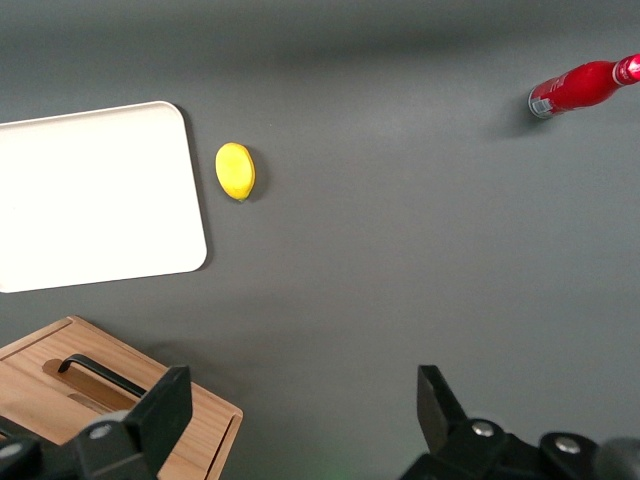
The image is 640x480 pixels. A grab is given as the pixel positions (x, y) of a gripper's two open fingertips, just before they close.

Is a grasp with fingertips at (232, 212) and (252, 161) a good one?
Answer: No

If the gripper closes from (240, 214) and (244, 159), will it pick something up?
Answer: No

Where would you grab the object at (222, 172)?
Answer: [[215, 153], [255, 194]]

